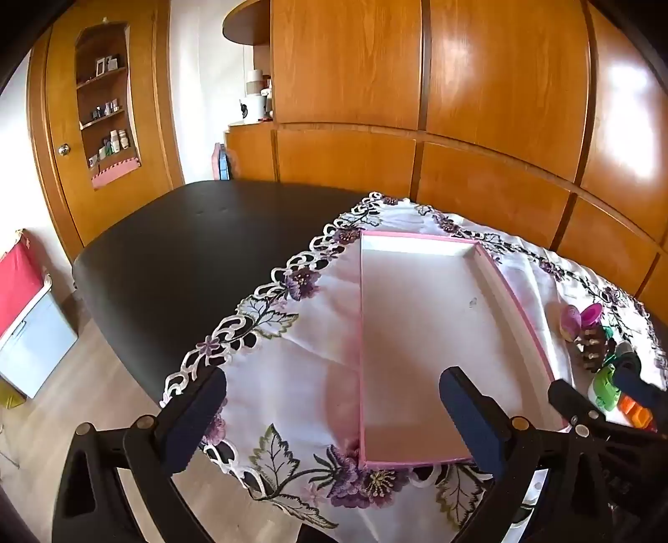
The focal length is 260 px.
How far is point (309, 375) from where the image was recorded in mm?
218

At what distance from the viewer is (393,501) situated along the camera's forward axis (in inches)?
5.39

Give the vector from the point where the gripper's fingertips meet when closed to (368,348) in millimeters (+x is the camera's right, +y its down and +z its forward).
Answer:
(35, 18, 107)

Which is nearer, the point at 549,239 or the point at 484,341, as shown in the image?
the point at 484,341

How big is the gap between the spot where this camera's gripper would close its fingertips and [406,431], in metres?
0.105

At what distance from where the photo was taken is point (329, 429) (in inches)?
7.12

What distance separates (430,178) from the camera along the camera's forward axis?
1.651 feet

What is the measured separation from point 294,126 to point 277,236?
36.3cm

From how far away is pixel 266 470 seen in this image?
0.522ft

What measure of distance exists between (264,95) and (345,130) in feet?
1.188

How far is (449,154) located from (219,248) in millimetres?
493

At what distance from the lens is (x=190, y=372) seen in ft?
0.709

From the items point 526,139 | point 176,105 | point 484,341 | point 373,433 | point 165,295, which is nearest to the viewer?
point 373,433

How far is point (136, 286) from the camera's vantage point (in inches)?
12.92

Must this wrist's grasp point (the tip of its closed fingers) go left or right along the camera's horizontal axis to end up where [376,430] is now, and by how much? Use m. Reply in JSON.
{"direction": "right", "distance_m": 0.035}

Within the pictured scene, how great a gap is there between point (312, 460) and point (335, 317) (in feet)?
0.487

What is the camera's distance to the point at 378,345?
0.240 m

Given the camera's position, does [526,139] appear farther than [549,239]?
No

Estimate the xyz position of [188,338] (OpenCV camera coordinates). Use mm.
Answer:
(-159, 51, 251)

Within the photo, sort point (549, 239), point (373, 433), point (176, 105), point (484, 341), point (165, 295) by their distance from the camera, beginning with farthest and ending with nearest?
1. point (176, 105)
2. point (549, 239)
3. point (165, 295)
4. point (484, 341)
5. point (373, 433)

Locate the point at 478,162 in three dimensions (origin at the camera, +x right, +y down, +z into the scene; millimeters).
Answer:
(310, -275, 429)

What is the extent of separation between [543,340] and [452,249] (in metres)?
0.189

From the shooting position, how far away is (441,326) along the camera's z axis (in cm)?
25.6

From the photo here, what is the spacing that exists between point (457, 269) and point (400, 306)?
0.407 feet

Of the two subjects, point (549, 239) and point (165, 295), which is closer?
point (165, 295)

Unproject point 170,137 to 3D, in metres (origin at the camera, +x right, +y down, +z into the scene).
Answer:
(-1.121, -1.077, 1.280)

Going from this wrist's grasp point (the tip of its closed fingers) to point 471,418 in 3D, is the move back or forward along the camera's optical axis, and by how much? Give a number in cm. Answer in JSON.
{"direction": "back", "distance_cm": 5.5}
